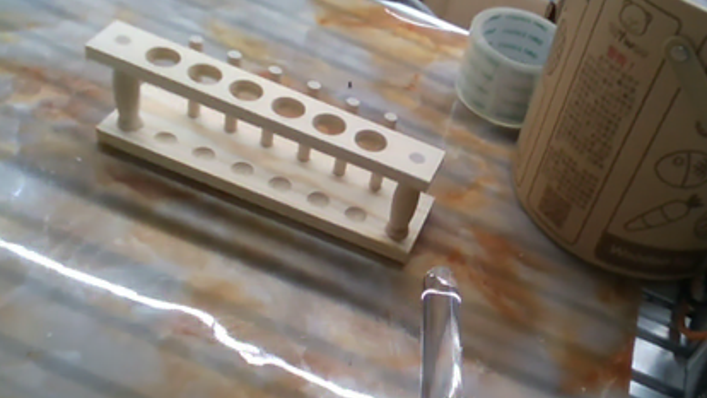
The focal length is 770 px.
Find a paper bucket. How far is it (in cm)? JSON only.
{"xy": [665, 137], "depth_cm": 49.8}
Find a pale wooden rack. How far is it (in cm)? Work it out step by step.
Pixel: (175, 127)
Edge pixels: (113, 75), (433, 202)
Size in the image = sqrt((433 - 113)^2 + (202 - 75)^2) = 344 px
Actual size: about 23.4 cm
Depth = focal length * actual size / size in the image = 770 * 23.4 / 344 = 52.4 cm
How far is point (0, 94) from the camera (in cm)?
55.9
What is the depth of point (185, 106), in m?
0.581
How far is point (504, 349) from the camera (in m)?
0.519
